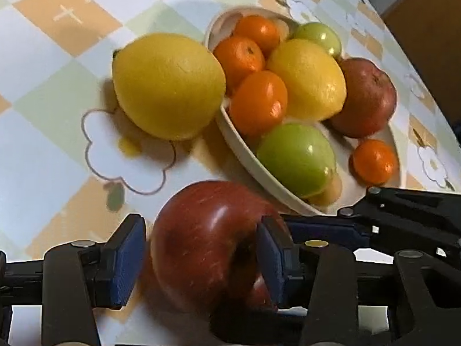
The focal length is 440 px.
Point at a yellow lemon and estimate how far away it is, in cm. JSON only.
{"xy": [168, 79], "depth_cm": 21.4}
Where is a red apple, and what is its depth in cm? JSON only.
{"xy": [203, 253], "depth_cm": 14.5}
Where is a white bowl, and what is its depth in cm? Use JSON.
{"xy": [242, 156], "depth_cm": 24.8}
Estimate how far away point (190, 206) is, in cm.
15.5
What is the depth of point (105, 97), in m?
0.247
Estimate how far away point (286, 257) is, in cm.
10.9
